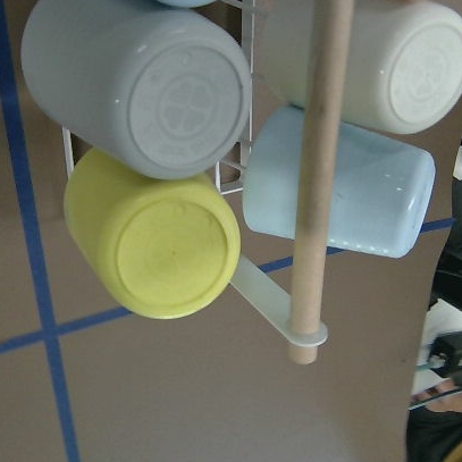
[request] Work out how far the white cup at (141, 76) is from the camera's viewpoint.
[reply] Approx. 0.168 m
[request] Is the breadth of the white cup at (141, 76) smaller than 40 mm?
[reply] No
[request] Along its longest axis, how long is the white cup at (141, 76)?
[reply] Approx. 0.098 m
